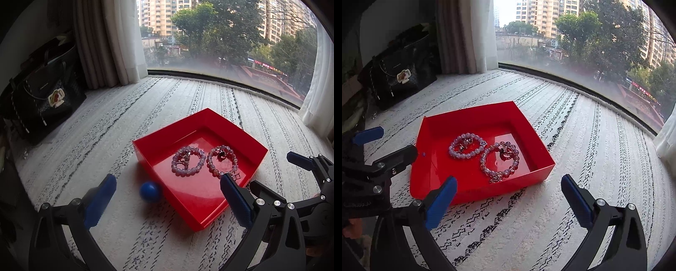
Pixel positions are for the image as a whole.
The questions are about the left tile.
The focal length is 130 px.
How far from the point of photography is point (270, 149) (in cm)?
26.3

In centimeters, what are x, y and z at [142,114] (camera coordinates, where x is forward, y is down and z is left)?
(37.1, -7.2, 7.0)

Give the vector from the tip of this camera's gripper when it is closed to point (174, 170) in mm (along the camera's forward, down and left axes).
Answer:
(104, 23, -15)

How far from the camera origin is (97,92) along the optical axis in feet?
1.727

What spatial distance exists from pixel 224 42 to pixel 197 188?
62.6 cm

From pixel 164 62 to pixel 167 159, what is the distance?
57.5 centimetres

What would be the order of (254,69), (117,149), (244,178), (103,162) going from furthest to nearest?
(254,69) → (117,149) → (103,162) → (244,178)

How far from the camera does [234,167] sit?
0.741 feet

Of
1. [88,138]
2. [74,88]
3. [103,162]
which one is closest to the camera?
[103,162]

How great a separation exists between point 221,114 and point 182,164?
0.227m

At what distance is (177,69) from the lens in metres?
0.615

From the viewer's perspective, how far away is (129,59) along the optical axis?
486mm

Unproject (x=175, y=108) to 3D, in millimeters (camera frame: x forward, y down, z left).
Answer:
(392, -94, -27)

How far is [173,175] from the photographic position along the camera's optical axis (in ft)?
0.753

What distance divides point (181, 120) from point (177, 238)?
21.9cm

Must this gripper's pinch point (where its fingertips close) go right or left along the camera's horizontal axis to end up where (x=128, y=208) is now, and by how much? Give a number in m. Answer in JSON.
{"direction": "left", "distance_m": 0.062}

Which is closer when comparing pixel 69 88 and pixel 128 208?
pixel 128 208

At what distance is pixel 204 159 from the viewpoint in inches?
9.66

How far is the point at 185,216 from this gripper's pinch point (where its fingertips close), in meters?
0.081

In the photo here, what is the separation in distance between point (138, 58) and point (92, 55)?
23.2cm

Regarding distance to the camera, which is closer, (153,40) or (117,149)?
(117,149)

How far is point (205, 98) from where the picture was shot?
44.5cm

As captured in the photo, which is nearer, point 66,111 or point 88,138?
point 88,138

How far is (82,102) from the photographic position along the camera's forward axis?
460mm

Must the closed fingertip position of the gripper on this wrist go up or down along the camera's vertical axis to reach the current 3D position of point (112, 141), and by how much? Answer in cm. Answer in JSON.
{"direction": "up", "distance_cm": 3.0}

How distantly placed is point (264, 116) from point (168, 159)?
0.410 m

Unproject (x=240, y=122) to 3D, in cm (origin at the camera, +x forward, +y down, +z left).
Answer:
(34.5, -5.0, -22.7)
